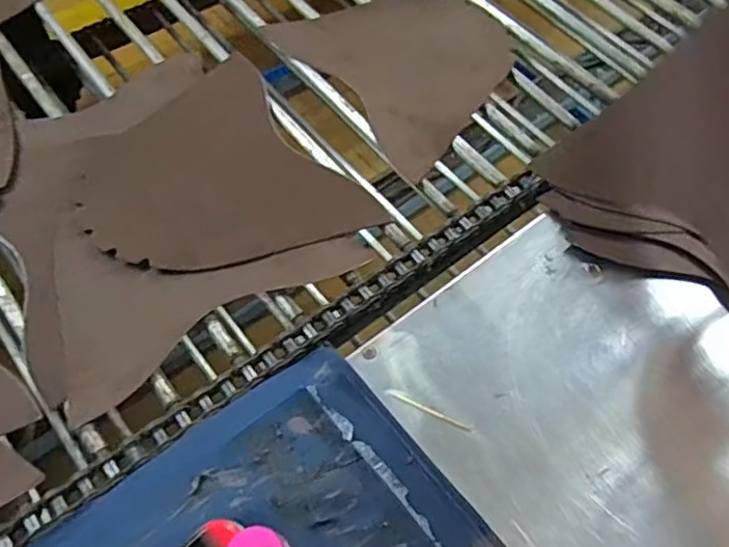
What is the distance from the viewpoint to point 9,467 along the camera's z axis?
0.460 metres

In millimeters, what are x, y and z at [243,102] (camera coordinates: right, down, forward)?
(-118, -167, 639)

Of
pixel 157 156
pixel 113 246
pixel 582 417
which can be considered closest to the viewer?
pixel 582 417

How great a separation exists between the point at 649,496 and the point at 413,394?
0.178 m

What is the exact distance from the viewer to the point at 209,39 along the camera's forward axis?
687 millimetres

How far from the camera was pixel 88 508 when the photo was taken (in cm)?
43.6

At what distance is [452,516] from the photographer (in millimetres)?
428

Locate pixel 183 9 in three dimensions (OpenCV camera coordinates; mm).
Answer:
(-198, -288, 720)

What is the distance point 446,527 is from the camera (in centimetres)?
42.4

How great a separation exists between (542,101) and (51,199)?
0.473 m

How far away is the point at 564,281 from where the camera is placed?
20.69 inches

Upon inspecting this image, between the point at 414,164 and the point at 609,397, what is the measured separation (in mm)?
272

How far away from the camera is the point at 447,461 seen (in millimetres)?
448

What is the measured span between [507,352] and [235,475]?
0.712 ft

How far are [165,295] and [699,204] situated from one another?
0.435m

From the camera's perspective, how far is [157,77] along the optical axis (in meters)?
0.653

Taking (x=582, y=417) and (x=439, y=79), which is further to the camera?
(x=439, y=79)

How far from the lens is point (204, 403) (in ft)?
1.606

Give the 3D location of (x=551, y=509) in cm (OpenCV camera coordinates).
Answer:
(12.7, 16.0, 43.2)

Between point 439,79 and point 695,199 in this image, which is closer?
point 695,199

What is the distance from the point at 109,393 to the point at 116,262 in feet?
0.361

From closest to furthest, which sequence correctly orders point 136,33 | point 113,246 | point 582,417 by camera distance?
point 582,417 → point 113,246 → point 136,33

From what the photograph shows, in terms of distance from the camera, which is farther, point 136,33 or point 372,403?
point 136,33
